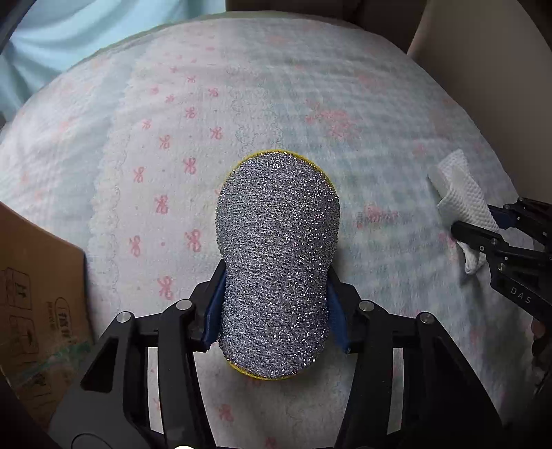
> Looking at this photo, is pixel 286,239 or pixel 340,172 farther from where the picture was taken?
Out of pixel 286,239 and pixel 340,172, the one further from the camera is pixel 340,172.
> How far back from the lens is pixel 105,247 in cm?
Seen from the camera, pixel 105,247 lies at a depth of 12.3cm.
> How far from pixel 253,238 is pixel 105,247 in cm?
Measured point to point, pixel 105,247 and pixel 253,238 are 12.8cm apart.
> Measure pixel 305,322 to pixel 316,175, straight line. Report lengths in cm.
Going straight from pixel 305,322 to pixel 316,175 covers 6.9cm.
